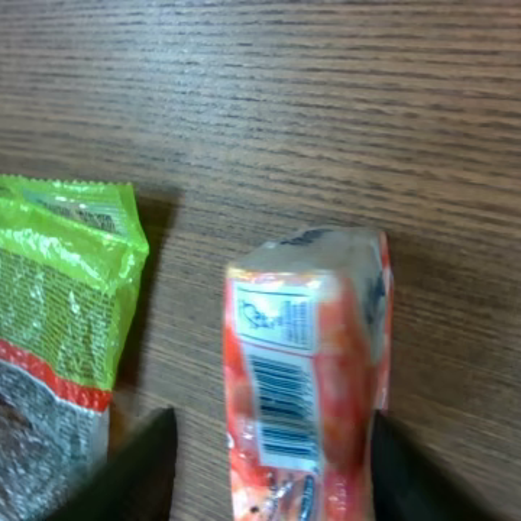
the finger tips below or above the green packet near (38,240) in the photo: Below
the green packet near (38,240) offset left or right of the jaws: Left: 0.087m
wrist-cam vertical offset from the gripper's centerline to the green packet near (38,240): Up: 0.006m
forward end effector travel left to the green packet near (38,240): 0.087m
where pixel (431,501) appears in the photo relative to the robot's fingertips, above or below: Below
